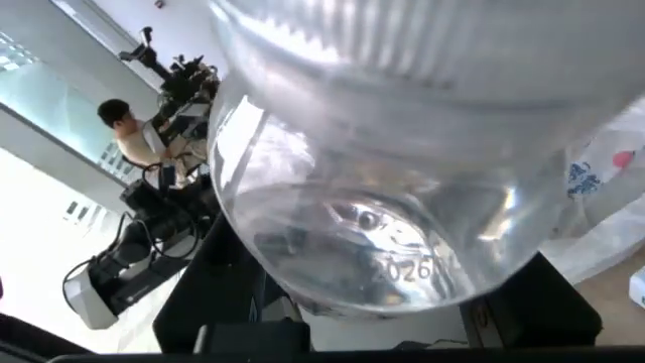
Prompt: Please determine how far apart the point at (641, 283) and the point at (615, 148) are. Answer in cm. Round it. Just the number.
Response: 23

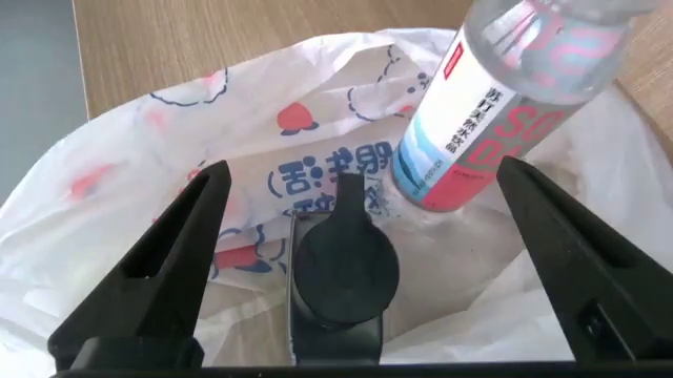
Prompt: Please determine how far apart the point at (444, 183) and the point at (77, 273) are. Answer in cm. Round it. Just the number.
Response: 20

